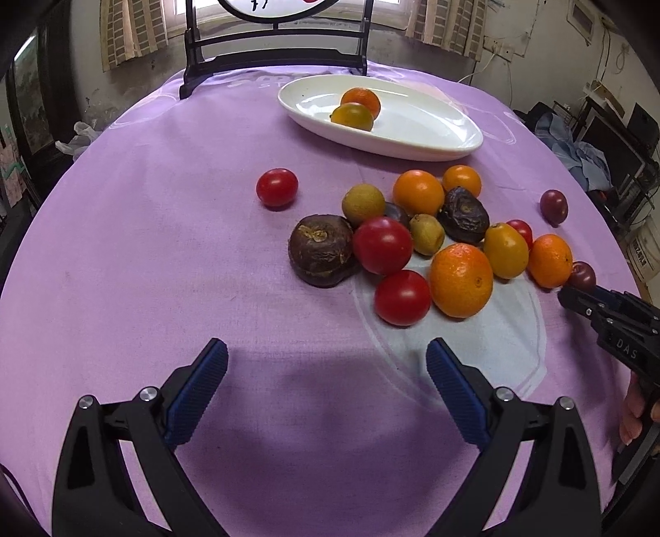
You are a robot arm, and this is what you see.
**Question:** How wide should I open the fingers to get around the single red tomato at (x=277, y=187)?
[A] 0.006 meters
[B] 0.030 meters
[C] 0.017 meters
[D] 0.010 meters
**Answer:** B

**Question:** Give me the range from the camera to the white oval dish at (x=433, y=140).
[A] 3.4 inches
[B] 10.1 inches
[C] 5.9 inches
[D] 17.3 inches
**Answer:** B

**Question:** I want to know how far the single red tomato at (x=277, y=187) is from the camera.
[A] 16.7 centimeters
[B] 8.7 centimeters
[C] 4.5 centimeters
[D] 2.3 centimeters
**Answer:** A

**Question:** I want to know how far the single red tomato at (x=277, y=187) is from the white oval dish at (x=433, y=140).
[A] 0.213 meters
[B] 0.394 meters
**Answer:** A

